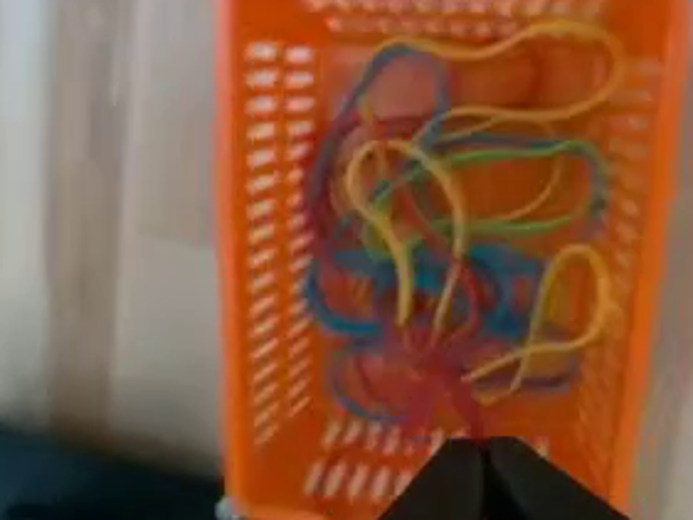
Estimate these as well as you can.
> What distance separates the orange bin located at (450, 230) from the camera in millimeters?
It's 251 mm away.
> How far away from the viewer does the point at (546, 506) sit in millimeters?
Estimated at 79 mm.
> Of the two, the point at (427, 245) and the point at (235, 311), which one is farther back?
The point at (427, 245).
